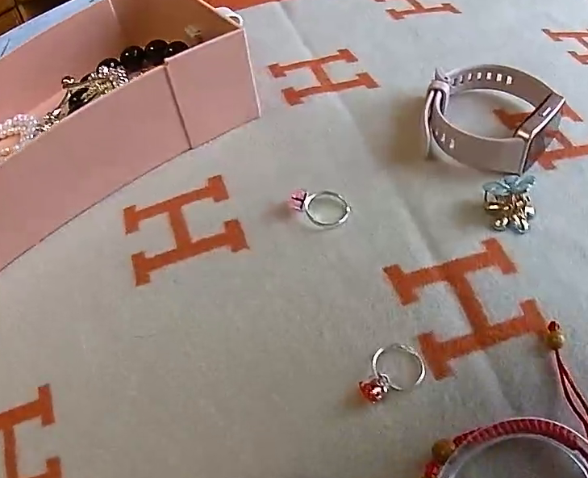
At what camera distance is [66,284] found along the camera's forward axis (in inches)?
7.52

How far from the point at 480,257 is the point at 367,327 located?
0.05m

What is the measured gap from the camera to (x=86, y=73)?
292 mm

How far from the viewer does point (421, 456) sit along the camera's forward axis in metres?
0.13

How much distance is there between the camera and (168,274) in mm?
184

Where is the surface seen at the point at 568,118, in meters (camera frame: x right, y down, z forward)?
(0.131, -0.068, 0.218)

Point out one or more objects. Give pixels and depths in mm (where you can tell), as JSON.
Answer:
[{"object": "pink-stone ring", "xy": [326, 208]}, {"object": "pink watch", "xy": [493, 122], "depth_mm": 218}, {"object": "blue-gold charm", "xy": [511, 204], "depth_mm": 175}, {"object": "pink box", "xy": [68, 158], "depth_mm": 194}, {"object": "red-stone ring", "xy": [396, 372]}]

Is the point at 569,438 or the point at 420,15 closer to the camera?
the point at 569,438

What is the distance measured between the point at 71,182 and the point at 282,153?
0.09m

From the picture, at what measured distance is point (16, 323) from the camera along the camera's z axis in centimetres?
18.4

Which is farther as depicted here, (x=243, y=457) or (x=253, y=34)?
(x=253, y=34)

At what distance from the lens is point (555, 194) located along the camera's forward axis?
18.7cm

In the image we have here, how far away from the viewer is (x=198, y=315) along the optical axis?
0.17m

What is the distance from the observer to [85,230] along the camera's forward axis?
0.681 ft

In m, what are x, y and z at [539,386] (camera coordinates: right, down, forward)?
(0.077, 0.044, 0.138)

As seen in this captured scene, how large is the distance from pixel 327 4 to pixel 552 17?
0.499 ft

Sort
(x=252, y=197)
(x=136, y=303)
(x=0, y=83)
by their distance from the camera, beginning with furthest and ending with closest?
(x=0, y=83), (x=252, y=197), (x=136, y=303)

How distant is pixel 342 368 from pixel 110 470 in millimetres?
84
